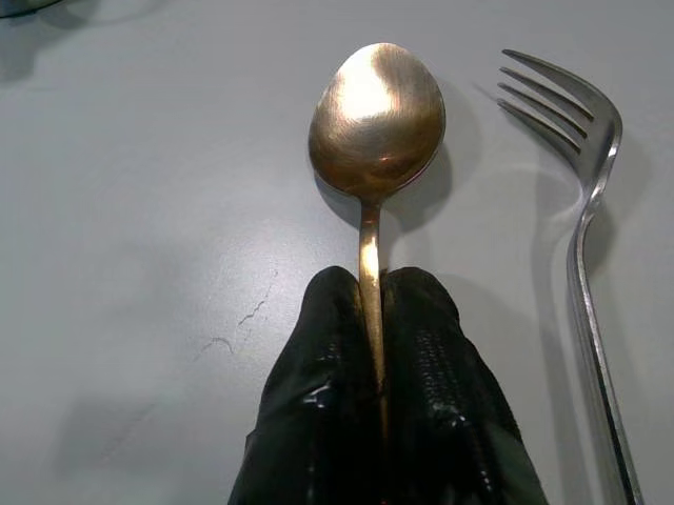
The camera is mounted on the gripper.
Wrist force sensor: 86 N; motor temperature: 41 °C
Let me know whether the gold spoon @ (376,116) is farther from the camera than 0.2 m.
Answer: No.
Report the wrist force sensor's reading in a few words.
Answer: 86 N
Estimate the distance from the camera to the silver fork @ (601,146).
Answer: 0.116 m.
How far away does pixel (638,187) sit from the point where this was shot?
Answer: 0.118 m.
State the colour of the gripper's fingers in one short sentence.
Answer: The gripper's fingers are black.
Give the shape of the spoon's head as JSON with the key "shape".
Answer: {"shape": "oval"}
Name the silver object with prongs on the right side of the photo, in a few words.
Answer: a fork
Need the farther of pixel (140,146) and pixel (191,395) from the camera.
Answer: Pixel (140,146).
